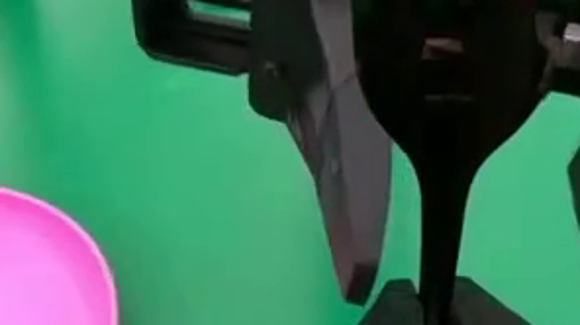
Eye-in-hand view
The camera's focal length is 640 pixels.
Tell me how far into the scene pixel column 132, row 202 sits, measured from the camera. 15.7 inches.
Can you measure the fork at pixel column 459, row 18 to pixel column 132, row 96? 15.9 inches.
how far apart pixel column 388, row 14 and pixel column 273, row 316 11.0 inches.
